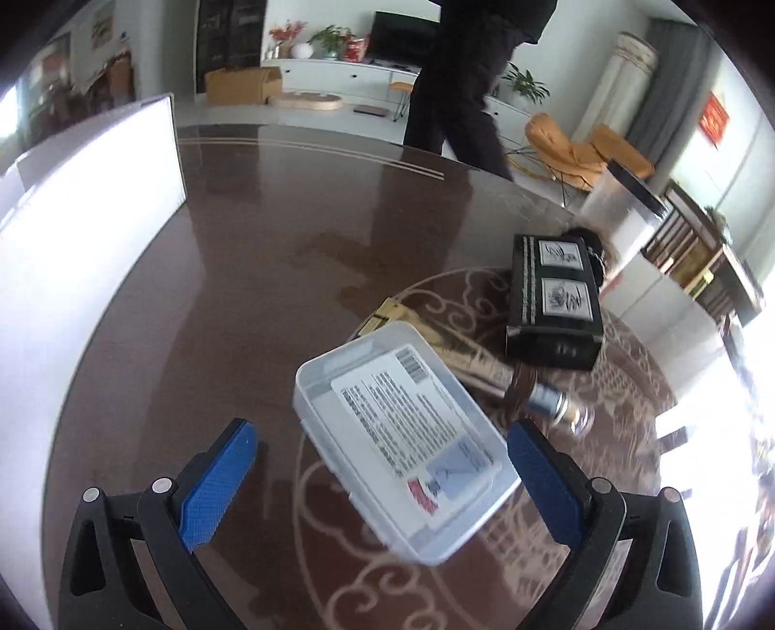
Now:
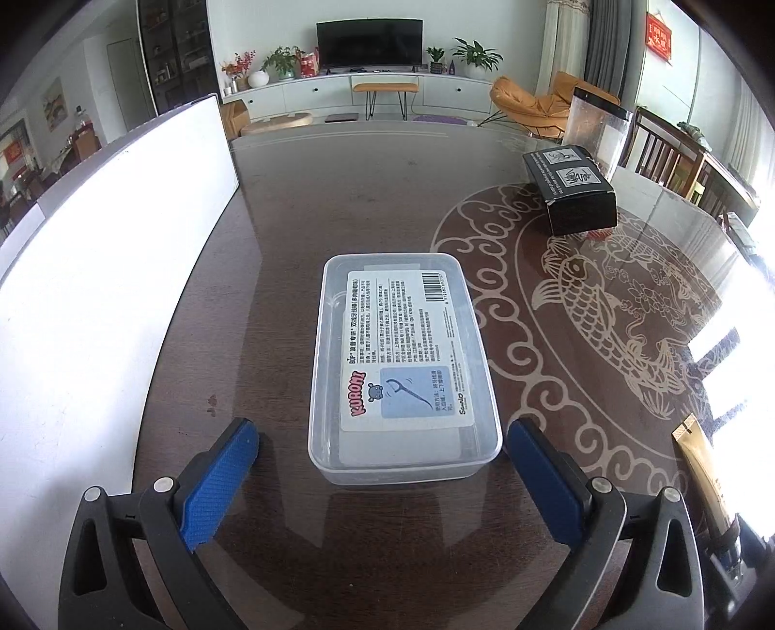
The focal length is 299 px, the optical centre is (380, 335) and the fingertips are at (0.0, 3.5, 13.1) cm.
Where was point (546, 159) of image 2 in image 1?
[538, 253]
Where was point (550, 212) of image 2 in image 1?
[508, 343]
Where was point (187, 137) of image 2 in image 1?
[141, 144]
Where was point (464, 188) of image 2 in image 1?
[432, 261]
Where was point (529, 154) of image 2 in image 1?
[522, 238]
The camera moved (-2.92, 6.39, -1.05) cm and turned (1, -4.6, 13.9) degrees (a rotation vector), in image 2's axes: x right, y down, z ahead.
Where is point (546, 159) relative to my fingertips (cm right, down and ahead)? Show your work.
In image 1: (538, 253)
Lens distortion: too large to triangulate
Depth by eye ≈ 19.6 cm
Right of the camera ≈ 14.4 cm
Down from the camera ≈ -15.3 cm
From the fingertips = (right, down, depth) − fingertips = (14.4, -15.3, 19.6) − (0.0, 3.5, 13.1) = (14.4, -18.8, 6.5) cm
Is that point where the fingertips would close? no
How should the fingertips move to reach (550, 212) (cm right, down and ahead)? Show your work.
In image 1: (508, 343)
Lens distortion: too large to triangulate
Depth by eye ≈ 17.2 cm
Right of the camera ≈ 12.0 cm
Down from the camera ≈ -8.6 cm
From the fingertips = (right, down, depth) − fingertips = (12.0, -8.6, 17.2) − (0.0, 3.5, 13.1) = (12.0, -12.1, 4.1) cm
Is that point where the fingertips would close? no
